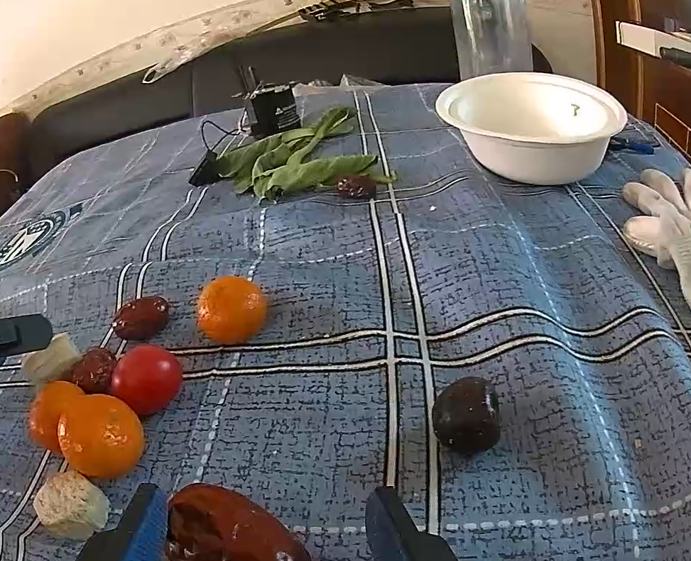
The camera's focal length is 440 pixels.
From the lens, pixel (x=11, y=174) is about 138.9 centimeters away.
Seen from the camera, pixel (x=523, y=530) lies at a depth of 11.3 centimeters.
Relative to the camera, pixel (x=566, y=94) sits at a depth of 32.3 centimeters.
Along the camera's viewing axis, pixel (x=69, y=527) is 11.5 centimeters out.
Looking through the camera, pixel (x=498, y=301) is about 19.4 centimeters away.
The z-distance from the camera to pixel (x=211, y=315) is 19.3 centimeters.
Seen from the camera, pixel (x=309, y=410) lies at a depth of 16.3 centimeters.
